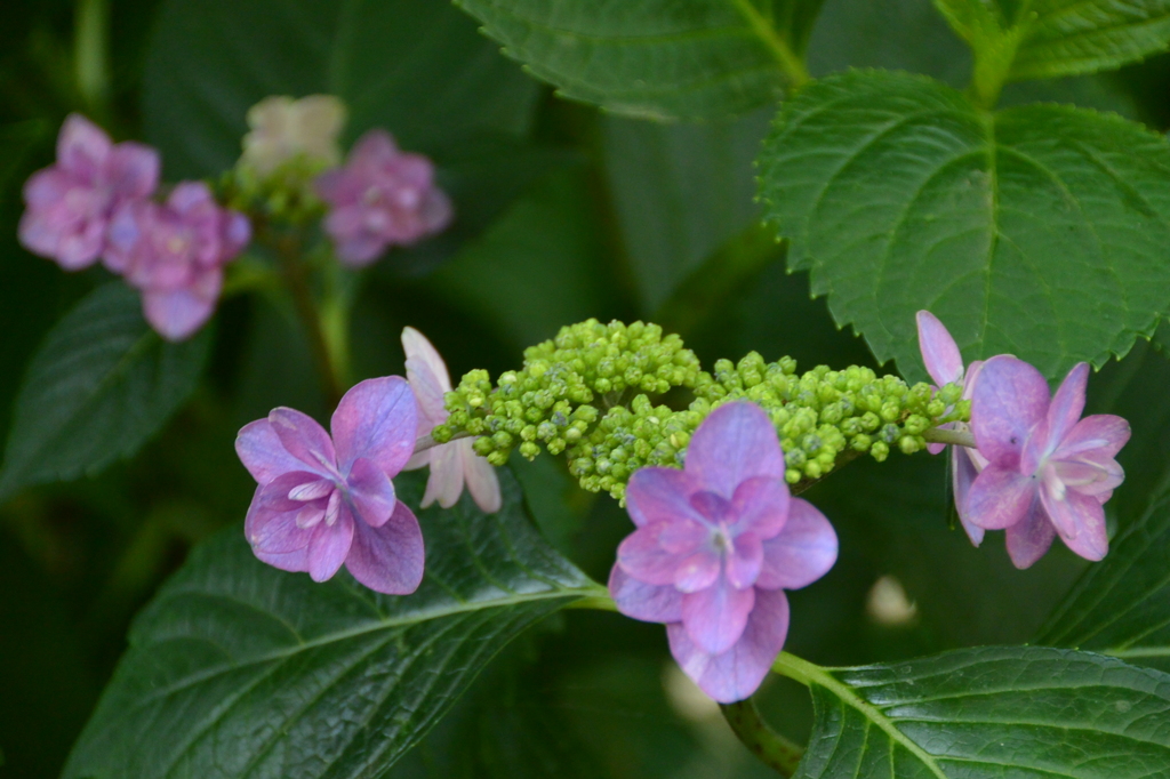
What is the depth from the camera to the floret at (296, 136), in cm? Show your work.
Edges: (243, 136), (338, 136)
Actual span across the view ≈ 2.1 cm
Apparent span = 338 − 243 = 95 px
Focal length ≈ 6770 px
Distance = focal length × actual span / apparent span = 6770 × 2.1 / 95 = 149.7 cm
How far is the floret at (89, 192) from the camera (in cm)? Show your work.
Edges: (138, 143), (61, 266)
Actual span across the view ≈ 3.2 cm
Apparent span = √((138 − 61)² + (266 − 143)²) = 145 px
Distance = focal length × actual span / apparent span = 6770 × 3.2 / 145 = 149.4 cm
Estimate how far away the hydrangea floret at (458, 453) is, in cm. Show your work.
Edges: (406, 326), (491, 513)
Actual span across the view ≈ 4.1 cm
Apparent span = √((491 − 406)² + (513 − 326)²) = 205 px
Distance = focal length × actual span / apparent span = 6770 × 4.1 / 205 = 135.4 cm
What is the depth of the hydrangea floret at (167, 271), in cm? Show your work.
Edges: (243, 214), (154, 329)
Actual span across the view ≈ 3.2 cm
Apparent span = √((243 − 154)² + (329 − 214)²) = 145 px
Distance = focal length × actual span / apparent span = 6770 × 3.2 / 145 = 149.4 cm
